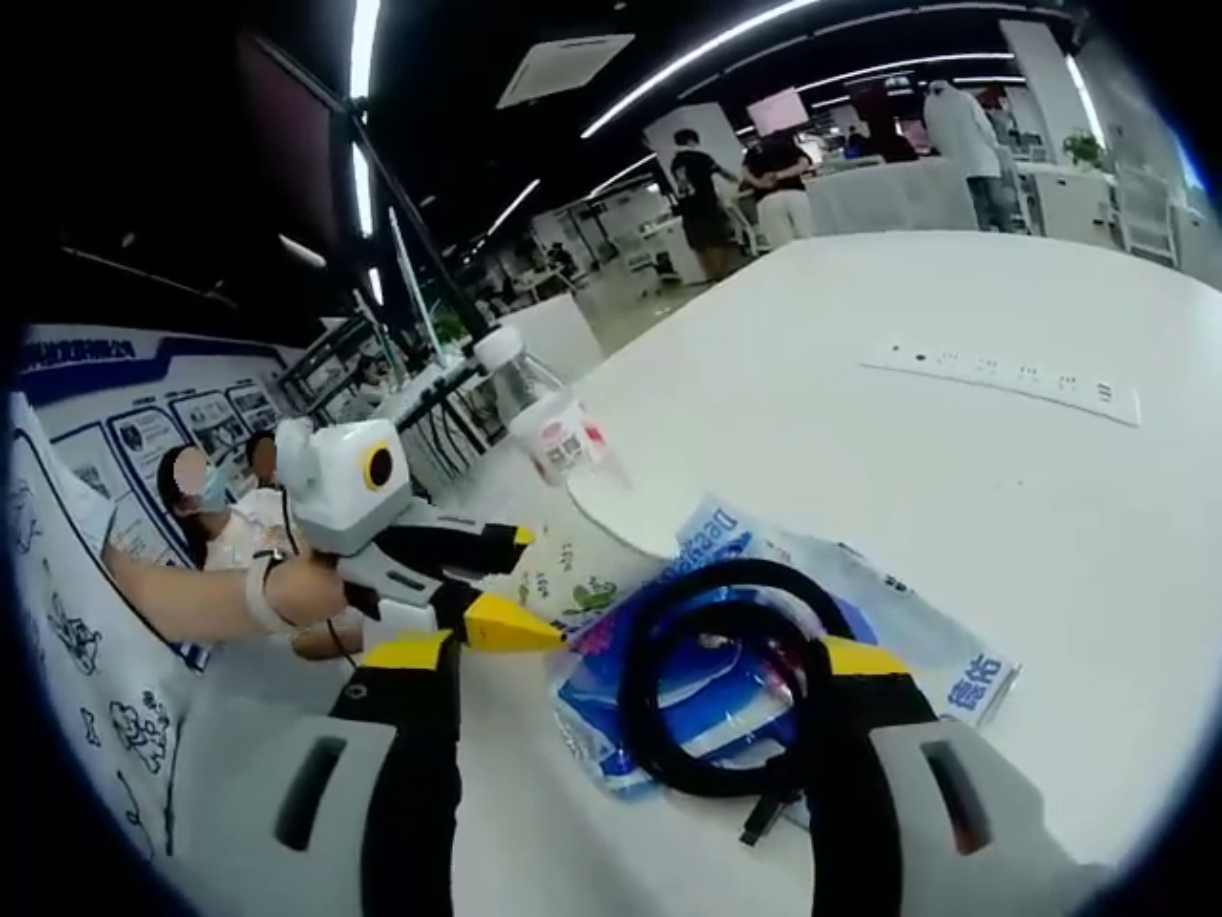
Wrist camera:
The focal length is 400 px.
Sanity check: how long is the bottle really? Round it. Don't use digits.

Eleven centimetres

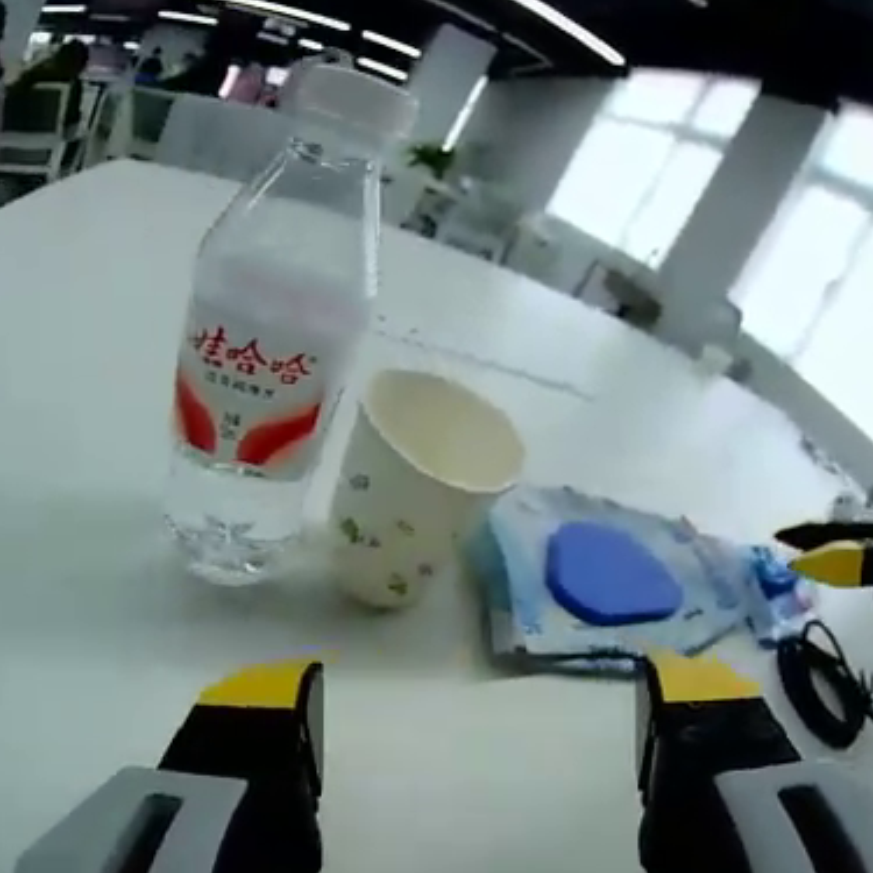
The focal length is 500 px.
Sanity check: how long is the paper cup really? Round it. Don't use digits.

Ten centimetres

